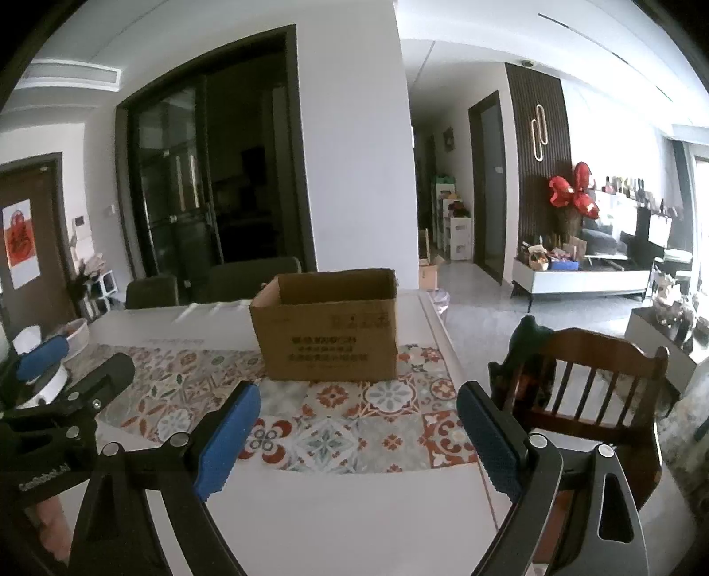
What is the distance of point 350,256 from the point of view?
1.552 meters

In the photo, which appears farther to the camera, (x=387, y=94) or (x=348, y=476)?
(x=387, y=94)

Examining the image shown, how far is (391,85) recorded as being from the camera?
1.132 meters

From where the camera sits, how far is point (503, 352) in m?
1.619

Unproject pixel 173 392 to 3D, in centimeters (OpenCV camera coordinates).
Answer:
(-37.0, 17.3, 43.3)

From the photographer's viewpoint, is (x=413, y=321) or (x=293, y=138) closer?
(x=413, y=321)

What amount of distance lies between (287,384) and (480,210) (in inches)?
135.17

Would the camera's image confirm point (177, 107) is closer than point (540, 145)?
Yes

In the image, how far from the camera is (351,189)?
4.574ft

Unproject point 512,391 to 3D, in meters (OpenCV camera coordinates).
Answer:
(0.275, 0.153, 0.415)

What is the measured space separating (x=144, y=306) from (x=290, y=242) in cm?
99.4

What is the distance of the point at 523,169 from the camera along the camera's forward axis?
74.20 inches

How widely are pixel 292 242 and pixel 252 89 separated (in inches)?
44.42

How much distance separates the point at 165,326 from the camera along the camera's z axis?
2.347 ft

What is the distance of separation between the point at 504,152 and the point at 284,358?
9.005ft

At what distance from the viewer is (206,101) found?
124.1cm

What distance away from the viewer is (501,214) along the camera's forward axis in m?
2.545

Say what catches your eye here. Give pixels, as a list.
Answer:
- wooden chair (589, 394)
